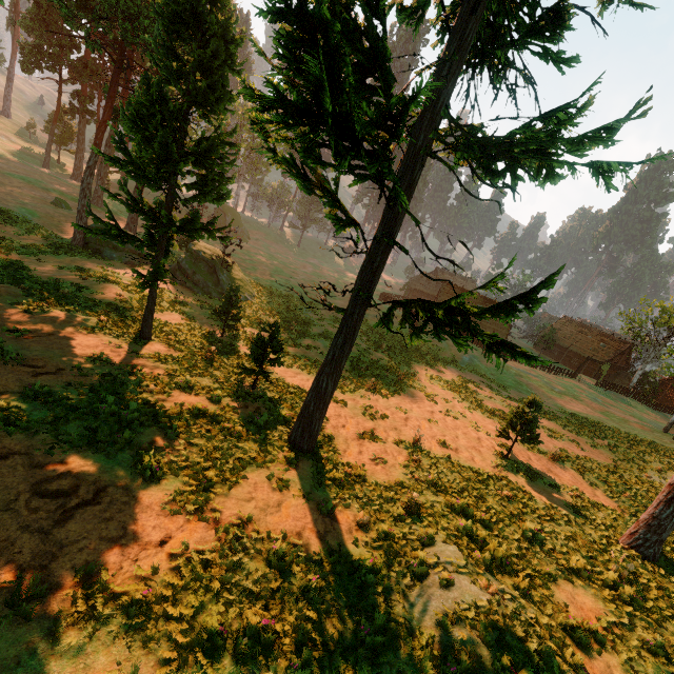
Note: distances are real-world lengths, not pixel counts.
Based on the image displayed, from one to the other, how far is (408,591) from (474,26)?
13822 millimetres

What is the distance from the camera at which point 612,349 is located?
188ft

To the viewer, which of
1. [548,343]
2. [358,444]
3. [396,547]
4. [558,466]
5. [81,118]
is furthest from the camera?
[548,343]

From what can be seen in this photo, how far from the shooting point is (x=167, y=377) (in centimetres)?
1352

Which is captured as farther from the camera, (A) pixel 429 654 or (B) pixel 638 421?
(B) pixel 638 421

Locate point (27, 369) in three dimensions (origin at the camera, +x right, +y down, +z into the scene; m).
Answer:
(-9.69, 1.01, 10.56)

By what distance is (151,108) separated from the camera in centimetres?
1210

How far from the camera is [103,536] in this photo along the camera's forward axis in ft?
21.3

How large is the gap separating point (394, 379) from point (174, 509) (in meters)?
18.4

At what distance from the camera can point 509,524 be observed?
452 inches

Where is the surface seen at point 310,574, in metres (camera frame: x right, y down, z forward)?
(-0.59, 5.23, 7.42)

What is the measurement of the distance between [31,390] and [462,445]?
1748cm

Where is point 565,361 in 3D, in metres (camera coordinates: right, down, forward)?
(41.97, 4.56, 62.03)

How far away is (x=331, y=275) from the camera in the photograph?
64062mm

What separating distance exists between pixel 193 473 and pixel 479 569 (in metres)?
7.81

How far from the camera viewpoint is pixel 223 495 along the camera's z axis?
8648mm

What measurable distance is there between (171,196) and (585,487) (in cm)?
2365

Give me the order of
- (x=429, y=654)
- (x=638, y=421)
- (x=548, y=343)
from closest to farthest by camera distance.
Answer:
(x=429, y=654)
(x=638, y=421)
(x=548, y=343)

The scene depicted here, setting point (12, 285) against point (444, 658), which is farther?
point (12, 285)

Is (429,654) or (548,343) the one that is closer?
(429,654)

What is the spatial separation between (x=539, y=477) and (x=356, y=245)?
588 inches

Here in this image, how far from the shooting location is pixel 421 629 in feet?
22.0

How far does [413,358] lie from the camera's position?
3138cm
